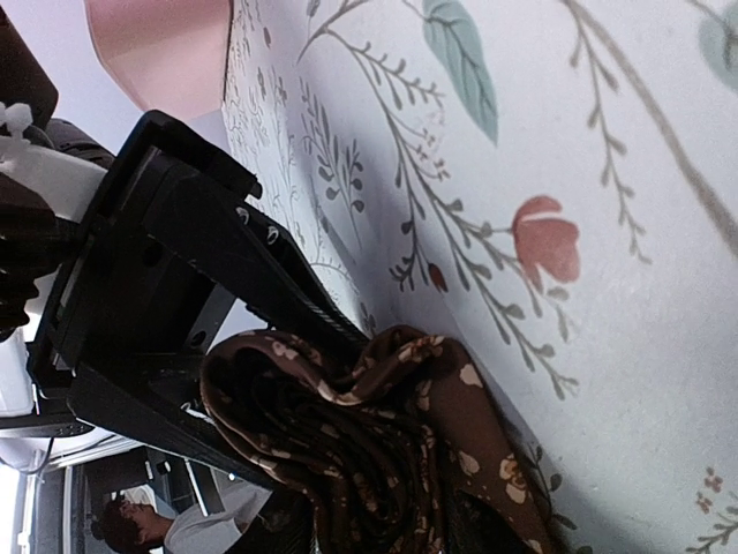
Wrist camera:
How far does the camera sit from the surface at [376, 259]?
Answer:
Around 0.101 m.
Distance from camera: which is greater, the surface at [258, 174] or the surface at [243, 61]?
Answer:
The surface at [258, 174].
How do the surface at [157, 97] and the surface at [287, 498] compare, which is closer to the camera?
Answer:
The surface at [287, 498].
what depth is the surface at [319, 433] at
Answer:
Around 0.081 m.
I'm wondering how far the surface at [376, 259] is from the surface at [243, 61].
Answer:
Around 0.180 m.
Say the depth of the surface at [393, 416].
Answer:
Around 0.079 m.
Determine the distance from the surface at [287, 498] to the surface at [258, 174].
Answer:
Around 0.254 m.
